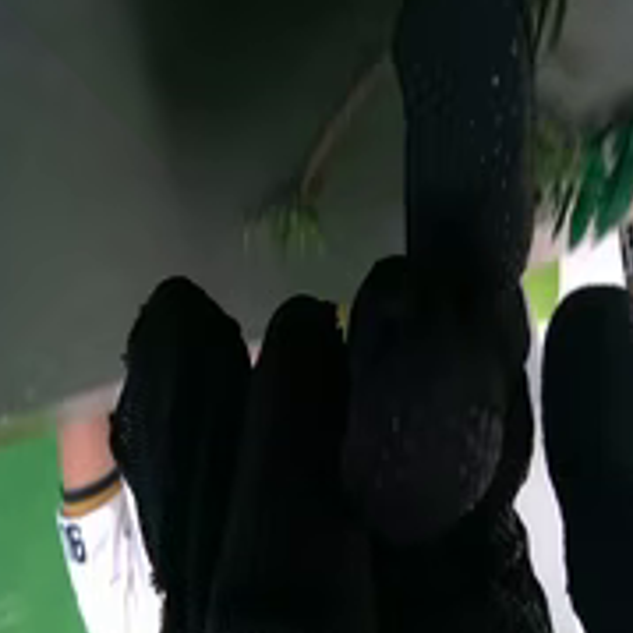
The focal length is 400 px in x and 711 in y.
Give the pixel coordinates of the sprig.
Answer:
(288, 221)

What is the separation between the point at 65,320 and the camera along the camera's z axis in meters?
0.166

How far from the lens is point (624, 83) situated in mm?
130

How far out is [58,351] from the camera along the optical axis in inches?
7.50

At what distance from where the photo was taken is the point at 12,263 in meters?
0.125

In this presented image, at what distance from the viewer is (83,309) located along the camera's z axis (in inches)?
6.43
